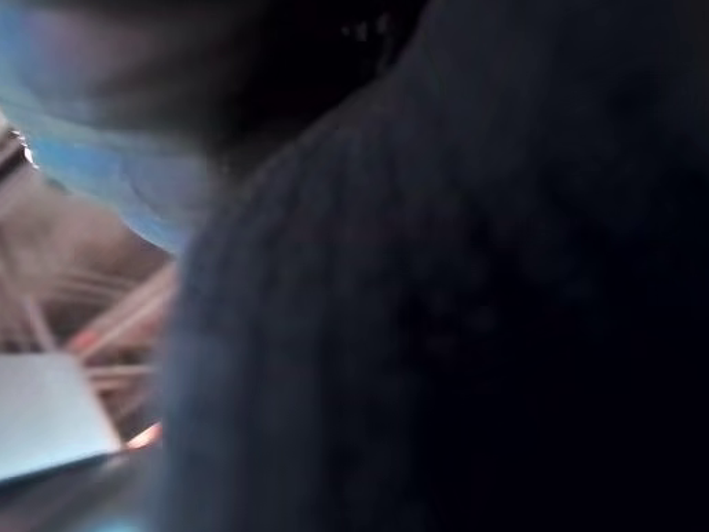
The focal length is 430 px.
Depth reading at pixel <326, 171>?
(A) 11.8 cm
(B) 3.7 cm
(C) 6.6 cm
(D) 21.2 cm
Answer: (C)
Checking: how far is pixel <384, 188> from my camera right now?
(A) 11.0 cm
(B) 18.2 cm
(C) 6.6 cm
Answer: (C)
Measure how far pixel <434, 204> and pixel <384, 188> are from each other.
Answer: 1.0 cm.
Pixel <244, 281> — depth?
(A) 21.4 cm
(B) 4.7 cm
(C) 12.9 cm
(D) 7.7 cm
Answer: (D)
